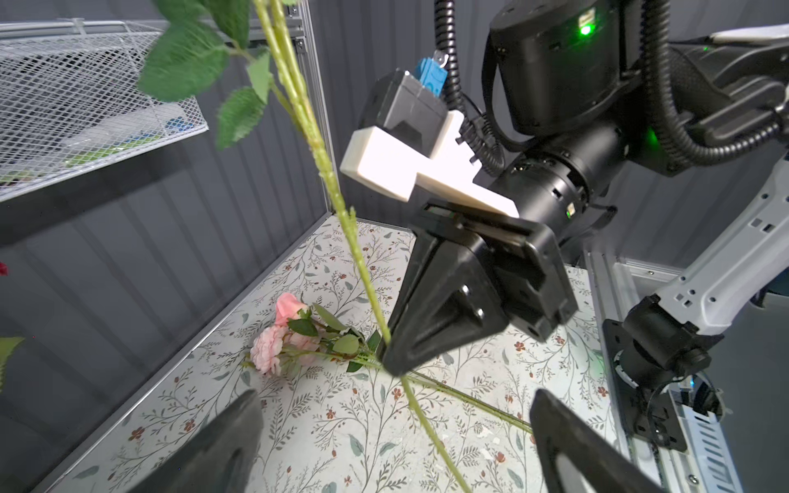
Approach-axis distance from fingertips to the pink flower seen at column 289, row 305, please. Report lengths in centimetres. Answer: Approx. 32.3 centimetres
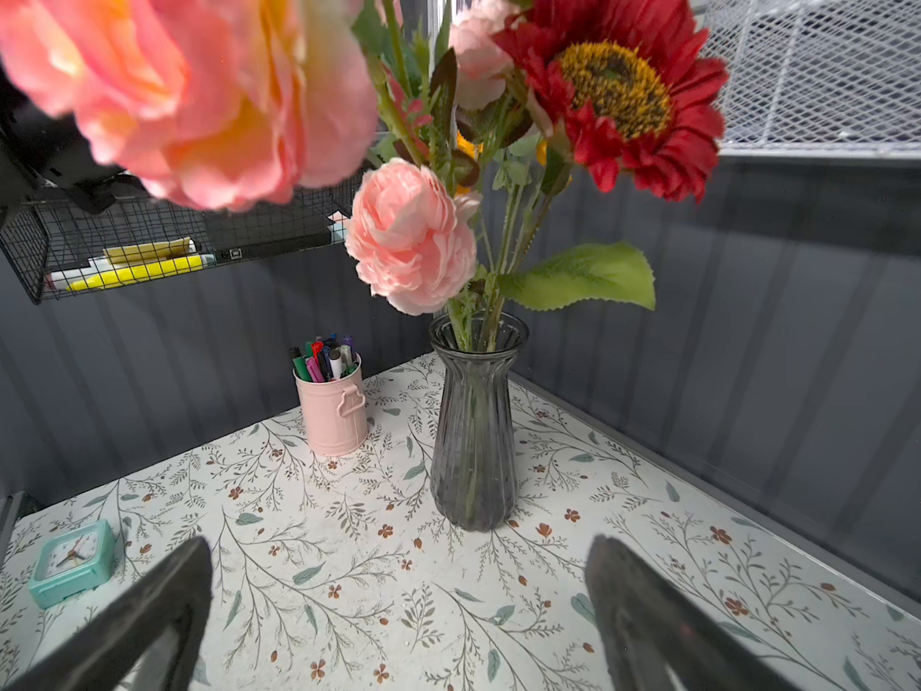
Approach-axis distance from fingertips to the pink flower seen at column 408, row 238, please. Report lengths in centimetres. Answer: Approx. 13.2 centimetres
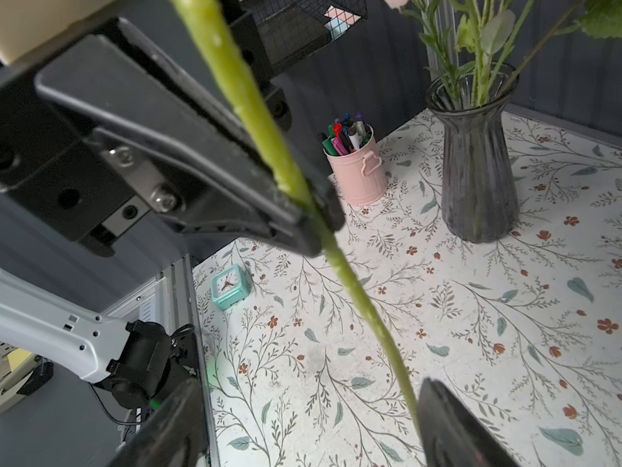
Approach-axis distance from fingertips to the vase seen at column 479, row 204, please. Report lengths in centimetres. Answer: Approx. 33.0 centimetres
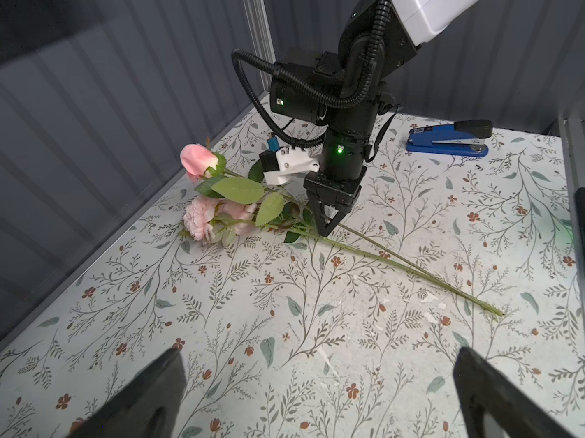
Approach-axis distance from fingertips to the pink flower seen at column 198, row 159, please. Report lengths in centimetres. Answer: Approx. 31.5 centimetres
